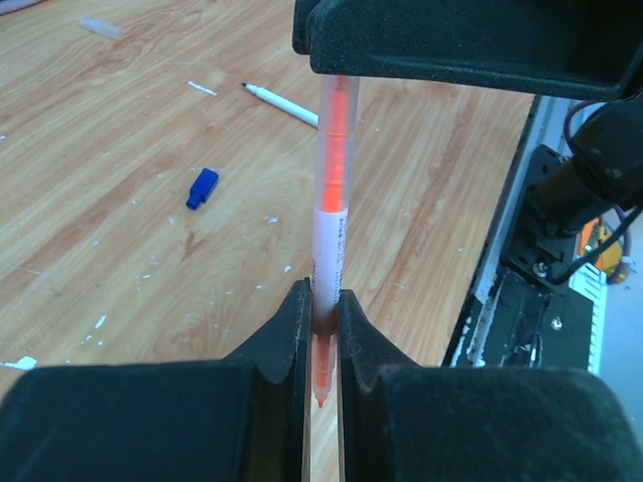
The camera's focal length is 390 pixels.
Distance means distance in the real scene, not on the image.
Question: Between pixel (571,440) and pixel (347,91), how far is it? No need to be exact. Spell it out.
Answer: eighty-two millimetres

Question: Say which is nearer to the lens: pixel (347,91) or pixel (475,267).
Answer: pixel (347,91)

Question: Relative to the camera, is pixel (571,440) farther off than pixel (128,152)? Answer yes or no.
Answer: no

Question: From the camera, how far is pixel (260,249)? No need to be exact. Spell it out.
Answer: two hundred ninety-three millimetres

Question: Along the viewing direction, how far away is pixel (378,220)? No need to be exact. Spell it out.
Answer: three hundred forty-three millimetres

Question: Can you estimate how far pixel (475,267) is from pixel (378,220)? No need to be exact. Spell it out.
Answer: one hundred two millimetres

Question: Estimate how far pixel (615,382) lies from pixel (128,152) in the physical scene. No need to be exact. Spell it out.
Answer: four hundred fifty-one millimetres

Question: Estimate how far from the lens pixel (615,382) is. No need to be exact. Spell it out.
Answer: three hundred forty-two millimetres

